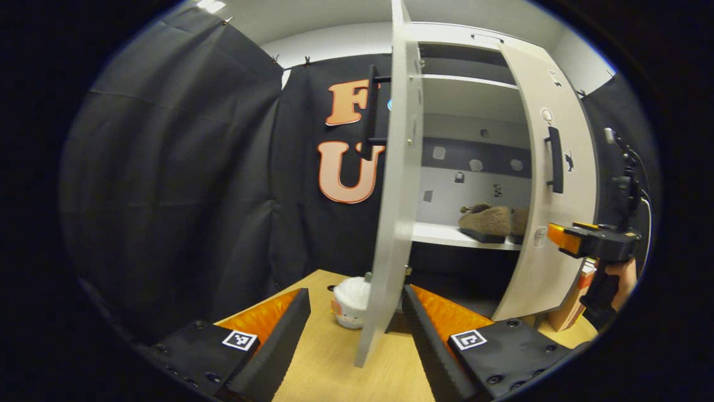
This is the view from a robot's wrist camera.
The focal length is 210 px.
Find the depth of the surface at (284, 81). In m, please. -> The camera is 1.105 m from the surface at (284, 81).
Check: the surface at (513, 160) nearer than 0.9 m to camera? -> yes
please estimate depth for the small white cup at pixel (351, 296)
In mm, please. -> 524 mm, roughly.
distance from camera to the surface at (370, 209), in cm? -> About 101.9 cm from the camera.
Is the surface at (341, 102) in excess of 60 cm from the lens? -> yes
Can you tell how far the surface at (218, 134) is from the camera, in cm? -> About 70.4 cm.
